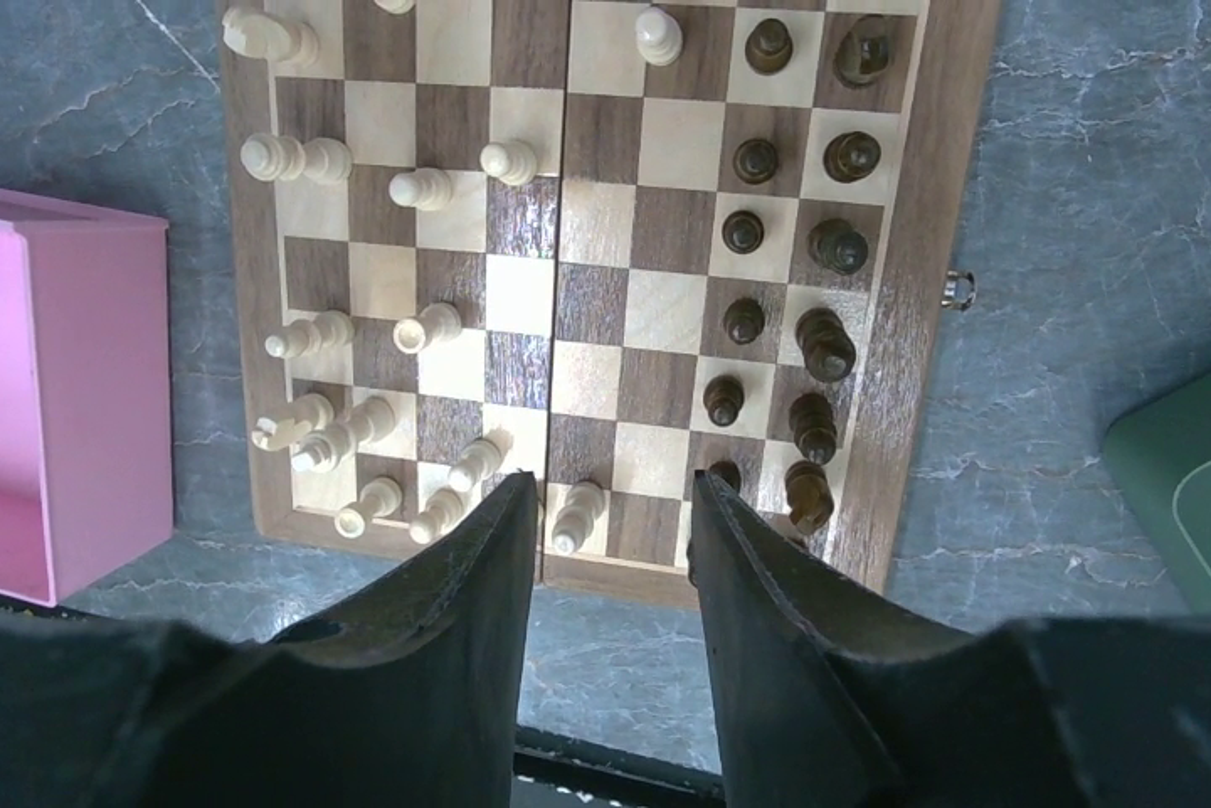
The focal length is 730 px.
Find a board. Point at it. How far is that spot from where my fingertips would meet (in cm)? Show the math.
Where the fingertips would meet: pixel (612, 491), depth ~ 14.9 cm
Board: pixel (653, 312), depth ~ 28.1 cm
Ahead = object depth - fingertip depth = 28.1 - 14.9 = 13.2 cm
Right of the fingertips ~ 1.4 cm
Down from the fingertips ~ -5.4 cm
Straight-line distance = sqrt(ahead**2 + right**2 + down**2) = sqrt(13.2**2 + 1.4**2 + (-5.4)**2) = 14.3 cm
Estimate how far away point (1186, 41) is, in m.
0.248
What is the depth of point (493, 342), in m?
0.296
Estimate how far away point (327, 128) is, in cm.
28.5
